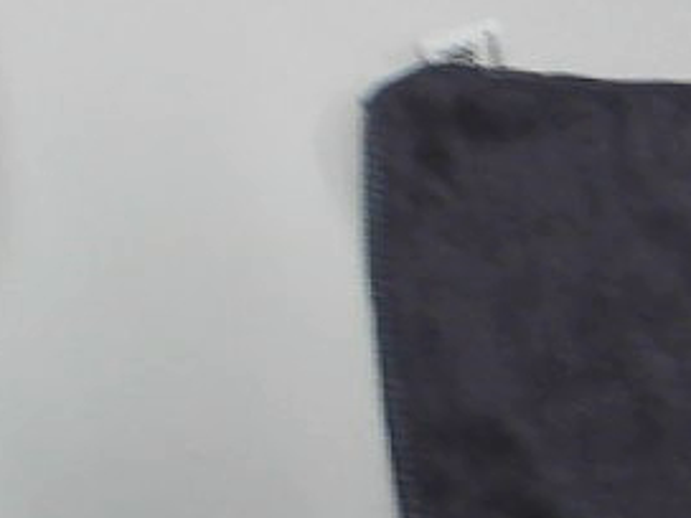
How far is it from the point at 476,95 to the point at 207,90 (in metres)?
0.084

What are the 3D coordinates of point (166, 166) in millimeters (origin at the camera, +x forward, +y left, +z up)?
(379, 54, 28)

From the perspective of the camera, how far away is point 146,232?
366mm

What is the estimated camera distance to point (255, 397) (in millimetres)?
341

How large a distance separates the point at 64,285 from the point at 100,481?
6.1 centimetres

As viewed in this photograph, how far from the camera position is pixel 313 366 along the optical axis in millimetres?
349

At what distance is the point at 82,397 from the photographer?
1.096 feet

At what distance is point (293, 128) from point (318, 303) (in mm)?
64

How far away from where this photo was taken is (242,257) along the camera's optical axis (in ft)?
1.197

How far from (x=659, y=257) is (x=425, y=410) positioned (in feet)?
0.288

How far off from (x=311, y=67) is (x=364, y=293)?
0.085 metres

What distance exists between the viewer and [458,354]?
355 mm

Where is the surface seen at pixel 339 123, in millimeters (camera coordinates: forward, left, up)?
(397, 2, 42)

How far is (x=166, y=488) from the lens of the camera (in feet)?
1.061

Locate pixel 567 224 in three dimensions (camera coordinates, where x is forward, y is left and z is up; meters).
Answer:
(0.383, -0.065, 0.010)

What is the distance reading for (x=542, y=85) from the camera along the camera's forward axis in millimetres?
407

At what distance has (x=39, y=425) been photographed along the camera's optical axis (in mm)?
328
